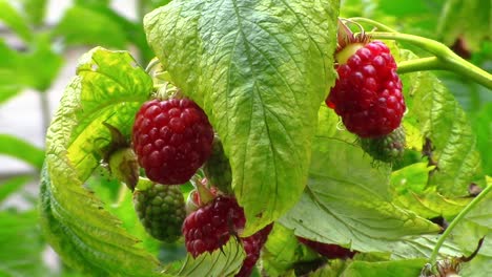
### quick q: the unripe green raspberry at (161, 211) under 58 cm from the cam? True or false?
True

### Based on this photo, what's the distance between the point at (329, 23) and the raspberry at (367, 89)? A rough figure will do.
About 3 cm

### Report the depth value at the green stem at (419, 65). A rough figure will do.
About 41 cm

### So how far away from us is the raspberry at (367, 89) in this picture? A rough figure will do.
About 40 cm

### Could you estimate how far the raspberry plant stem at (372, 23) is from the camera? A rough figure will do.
About 41 cm

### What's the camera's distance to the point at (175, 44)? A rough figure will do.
About 37 cm

